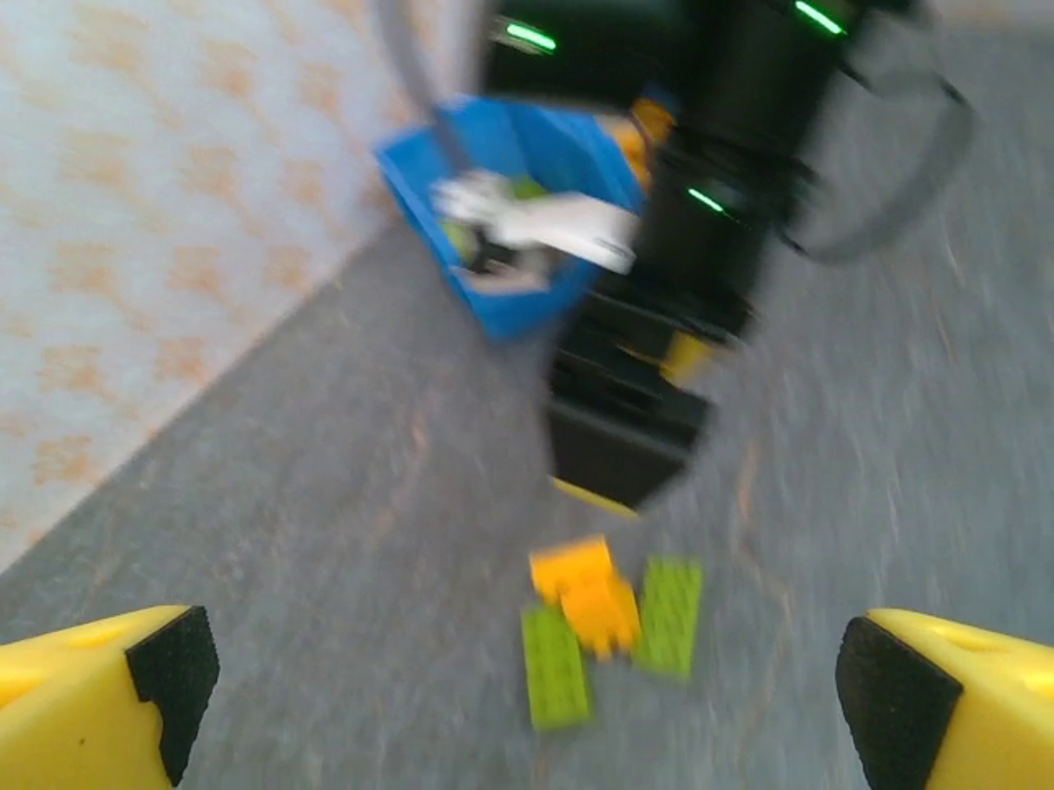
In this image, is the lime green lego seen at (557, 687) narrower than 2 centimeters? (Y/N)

N

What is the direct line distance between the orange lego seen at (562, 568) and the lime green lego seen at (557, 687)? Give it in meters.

0.065 meters

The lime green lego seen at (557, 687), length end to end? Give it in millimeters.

65 millimeters

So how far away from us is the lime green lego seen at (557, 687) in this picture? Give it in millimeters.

357 millimeters

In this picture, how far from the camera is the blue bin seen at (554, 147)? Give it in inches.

23.7 inches

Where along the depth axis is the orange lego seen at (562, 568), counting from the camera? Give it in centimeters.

38.6 centimeters

